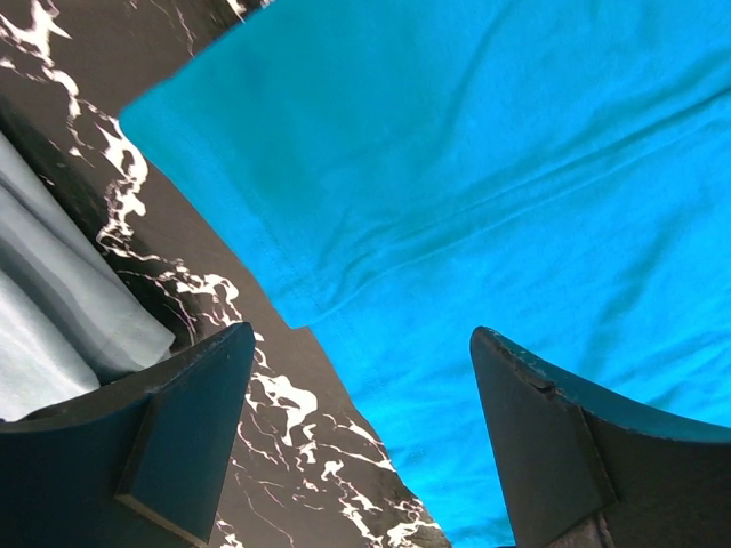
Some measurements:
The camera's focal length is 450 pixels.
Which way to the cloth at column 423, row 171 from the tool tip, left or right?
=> right
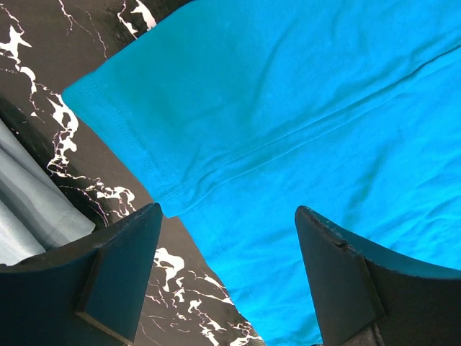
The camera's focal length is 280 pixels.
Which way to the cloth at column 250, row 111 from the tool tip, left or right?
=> right
